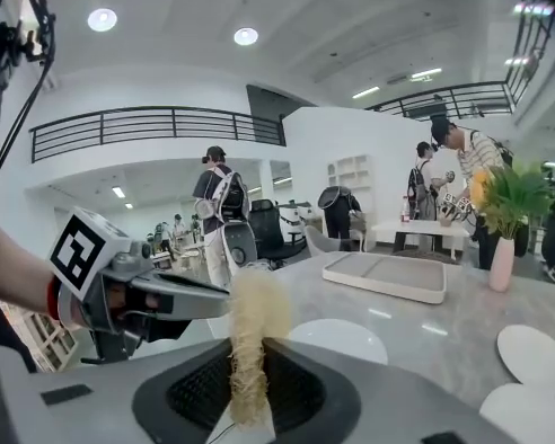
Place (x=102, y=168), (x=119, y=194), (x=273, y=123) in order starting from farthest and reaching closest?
(x=273, y=123) > (x=119, y=194) > (x=102, y=168)

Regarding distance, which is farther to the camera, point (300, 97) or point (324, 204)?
point (300, 97)

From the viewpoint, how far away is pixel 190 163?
10.681ft

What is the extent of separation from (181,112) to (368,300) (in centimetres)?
433.6

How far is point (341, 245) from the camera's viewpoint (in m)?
1.54

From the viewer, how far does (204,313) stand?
13.5cm

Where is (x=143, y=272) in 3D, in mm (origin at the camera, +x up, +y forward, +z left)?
(-48, 137, 136)

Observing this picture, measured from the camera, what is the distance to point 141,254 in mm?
145

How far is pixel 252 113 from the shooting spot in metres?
4.17

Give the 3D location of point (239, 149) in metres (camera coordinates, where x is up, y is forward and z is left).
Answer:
(1.717, 3.839, 0.840)

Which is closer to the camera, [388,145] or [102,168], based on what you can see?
[102,168]

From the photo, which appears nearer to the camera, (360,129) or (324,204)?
(324,204)

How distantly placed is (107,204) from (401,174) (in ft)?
20.84

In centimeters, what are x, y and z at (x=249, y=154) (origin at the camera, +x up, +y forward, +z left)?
(162.3, 399.7, 62.9)

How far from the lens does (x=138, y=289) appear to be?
107mm

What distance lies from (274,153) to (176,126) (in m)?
2.44

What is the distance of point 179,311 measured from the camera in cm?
12.3

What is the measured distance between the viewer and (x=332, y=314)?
0.30 m

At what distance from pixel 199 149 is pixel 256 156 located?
140.3 centimetres

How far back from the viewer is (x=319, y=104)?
17.706ft

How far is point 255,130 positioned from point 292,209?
7.549ft

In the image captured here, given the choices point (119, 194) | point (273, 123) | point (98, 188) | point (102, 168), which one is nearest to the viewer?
point (102, 168)

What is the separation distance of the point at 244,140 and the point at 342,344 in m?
4.38
